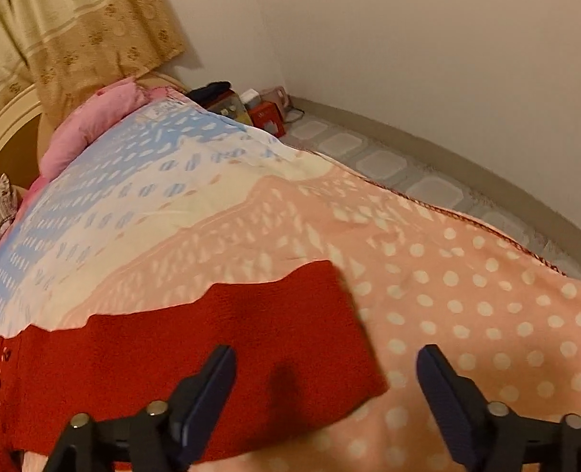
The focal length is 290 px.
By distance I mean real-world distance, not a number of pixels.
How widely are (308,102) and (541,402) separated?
72.21 inches

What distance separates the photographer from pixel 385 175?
3.760 ft

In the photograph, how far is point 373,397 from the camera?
4.87 inches

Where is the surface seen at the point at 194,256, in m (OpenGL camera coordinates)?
(-0.082, -0.016, -0.241)

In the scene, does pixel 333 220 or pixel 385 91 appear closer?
pixel 333 220

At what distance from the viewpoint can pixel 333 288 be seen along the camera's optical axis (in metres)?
0.17

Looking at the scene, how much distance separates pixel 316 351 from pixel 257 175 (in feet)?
0.68

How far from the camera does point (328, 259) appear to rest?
7.85 inches

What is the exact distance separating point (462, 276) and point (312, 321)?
98 mm

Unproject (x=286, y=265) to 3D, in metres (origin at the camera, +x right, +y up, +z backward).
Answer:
(-0.003, -0.020, -0.208)

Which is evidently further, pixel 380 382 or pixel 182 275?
pixel 182 275

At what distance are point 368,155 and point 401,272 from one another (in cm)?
120.3

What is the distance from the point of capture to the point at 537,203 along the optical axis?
2.373 feet

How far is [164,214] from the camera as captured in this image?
1.011ft

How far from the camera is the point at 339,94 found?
139.8 cm

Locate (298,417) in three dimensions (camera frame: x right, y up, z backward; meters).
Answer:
(0.002, -0.088, -0.124)

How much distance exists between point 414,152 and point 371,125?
272 mm

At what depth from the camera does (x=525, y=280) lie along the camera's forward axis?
13.9 centimetres

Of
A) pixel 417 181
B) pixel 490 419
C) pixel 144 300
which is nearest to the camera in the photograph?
pixel 490 419

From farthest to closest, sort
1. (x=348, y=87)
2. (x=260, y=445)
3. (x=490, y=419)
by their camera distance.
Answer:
(x=348, y=87) → (x=260, y=445) → (x=490, y=419)

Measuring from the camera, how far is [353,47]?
3.541ft

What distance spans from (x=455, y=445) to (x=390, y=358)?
8.0 cm

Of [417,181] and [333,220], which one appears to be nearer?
[333,220]
